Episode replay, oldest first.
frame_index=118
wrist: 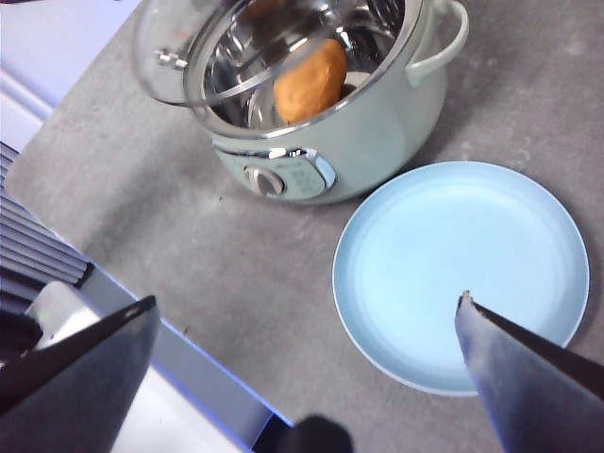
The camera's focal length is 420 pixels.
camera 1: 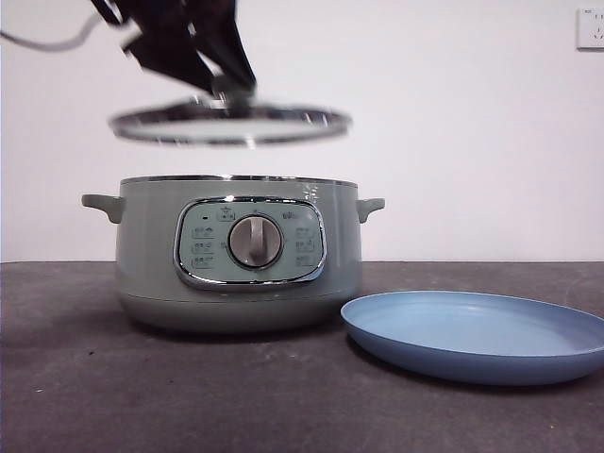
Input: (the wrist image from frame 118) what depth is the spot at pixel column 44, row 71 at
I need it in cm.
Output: 118.4 centimeters
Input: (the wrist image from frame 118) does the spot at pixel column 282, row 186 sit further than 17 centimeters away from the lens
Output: yep
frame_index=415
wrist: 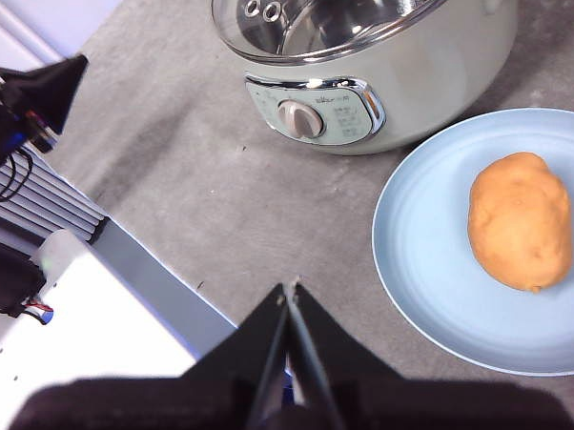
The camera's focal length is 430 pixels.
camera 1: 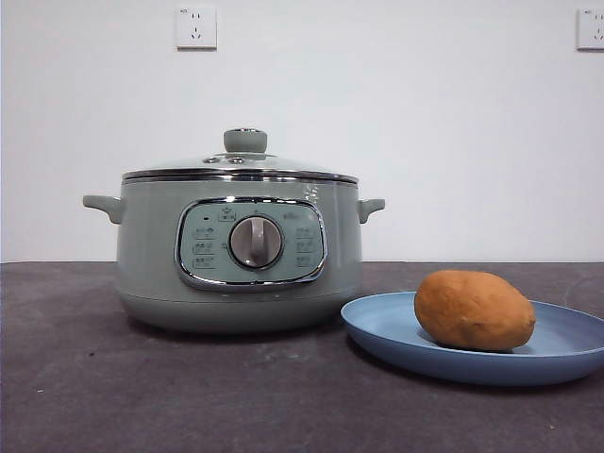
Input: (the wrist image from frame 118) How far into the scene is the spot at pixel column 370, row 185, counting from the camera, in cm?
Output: 40.6 centimeters
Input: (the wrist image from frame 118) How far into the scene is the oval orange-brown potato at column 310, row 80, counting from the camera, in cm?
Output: 40.2 centimeters
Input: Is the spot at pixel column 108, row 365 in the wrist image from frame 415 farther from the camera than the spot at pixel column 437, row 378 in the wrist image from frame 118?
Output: yep
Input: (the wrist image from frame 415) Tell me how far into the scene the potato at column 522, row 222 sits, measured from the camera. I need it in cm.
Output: 26.4 centimeters
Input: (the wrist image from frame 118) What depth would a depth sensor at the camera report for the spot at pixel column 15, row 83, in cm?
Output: 116.4 centimeters
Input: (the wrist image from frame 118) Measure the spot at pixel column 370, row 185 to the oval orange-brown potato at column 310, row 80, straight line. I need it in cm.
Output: 11.5 centimeters
